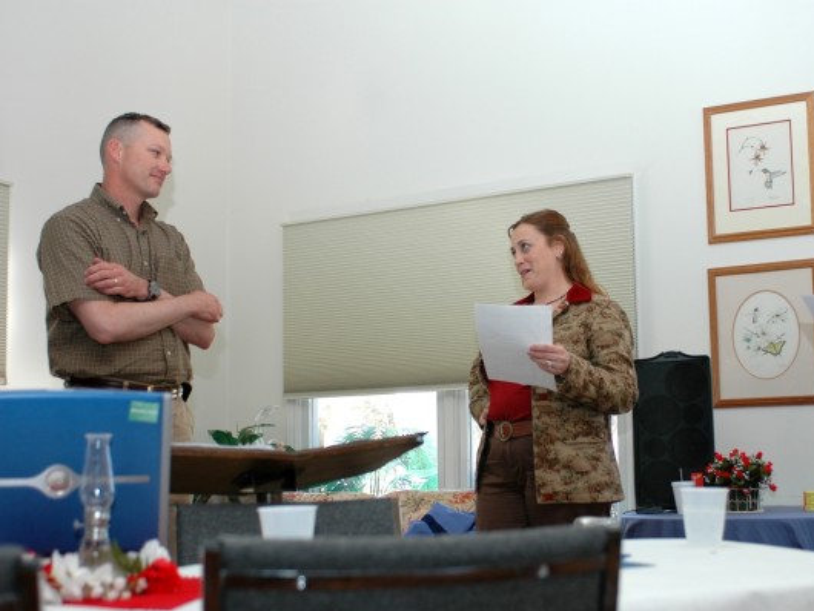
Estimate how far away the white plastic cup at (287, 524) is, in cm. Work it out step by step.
Edges: (258, 521), (316, 521)
Physical size ≈ 7.2 cm
Apparent size = 316 − 258 = 58 px
Focal length ≈ 1160 px
Distance = focal length × physical size / apparent size = 1160 × 7.2 / 58 = 144.0 cm
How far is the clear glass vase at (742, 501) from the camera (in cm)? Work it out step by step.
Edges: (727, 500), (761, 500)
Physical size ≈ 11.4 cm
Apparent size = 761 − 727 = 34 px
Distance = focal length × physical size / apparent size = 1160 × 11.4 / 34 = 388.9 cm
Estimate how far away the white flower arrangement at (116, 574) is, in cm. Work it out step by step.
Edges: (45, 581), (174, 565)
Physical size ≈ 14.8 cm
Apparent size = √((174 − 45)² + (581 − 565)²) = 130 px
Distance = focal length × physical size / apparent size = 1160 × 14.8 / 130 = 132.1 cm
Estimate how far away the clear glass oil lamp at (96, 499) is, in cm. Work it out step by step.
Edges: (97, 432), (96, 566)
Physical size ≈ 16.7 cm
Apparent size = √((97 − 96)² + (566 − 432)²) = 134 px
Distance = focal length × physical size / apparent size = 1160 × 16.7 / 134 = 144.6 cm
